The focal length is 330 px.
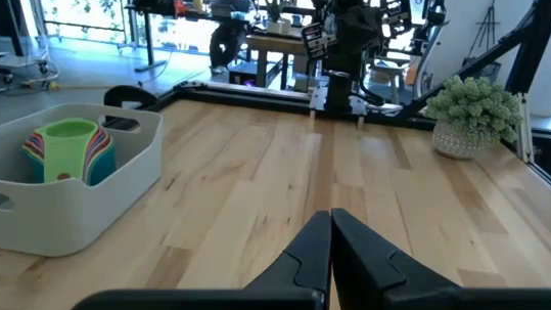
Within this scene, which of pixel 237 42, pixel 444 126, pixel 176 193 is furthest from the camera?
pixel 237 42

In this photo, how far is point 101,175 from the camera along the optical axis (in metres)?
0.389

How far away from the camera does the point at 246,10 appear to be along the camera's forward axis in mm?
3485

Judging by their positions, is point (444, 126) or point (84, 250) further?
point (444, 126)

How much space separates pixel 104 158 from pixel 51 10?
4801 mm

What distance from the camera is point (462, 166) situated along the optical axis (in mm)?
572

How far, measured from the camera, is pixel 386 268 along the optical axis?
0.064m

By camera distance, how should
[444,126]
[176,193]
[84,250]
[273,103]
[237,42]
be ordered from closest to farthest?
[84,250], [176,193], [444,126], [273,103], [237,42]

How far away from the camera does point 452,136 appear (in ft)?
1.846

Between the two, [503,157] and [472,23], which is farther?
[472,23]

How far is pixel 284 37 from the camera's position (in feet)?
6.641

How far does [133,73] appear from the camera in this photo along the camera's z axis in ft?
12.456

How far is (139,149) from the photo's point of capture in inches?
18.17

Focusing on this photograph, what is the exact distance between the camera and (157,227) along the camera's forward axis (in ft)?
1.234

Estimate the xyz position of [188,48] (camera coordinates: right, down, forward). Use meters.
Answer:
(-1.018, -1.254, 4.023)

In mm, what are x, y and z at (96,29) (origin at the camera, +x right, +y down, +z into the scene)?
(-2162, -1523, 4194)

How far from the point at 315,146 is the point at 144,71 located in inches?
145.65

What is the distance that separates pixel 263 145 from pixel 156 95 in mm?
284

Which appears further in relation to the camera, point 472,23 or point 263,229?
point 472,23

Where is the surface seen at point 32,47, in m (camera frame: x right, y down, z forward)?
(-2.684, -1.185, 3.865)

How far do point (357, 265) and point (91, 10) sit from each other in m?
4.913

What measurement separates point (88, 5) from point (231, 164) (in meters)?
4.529

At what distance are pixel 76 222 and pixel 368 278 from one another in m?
0.326
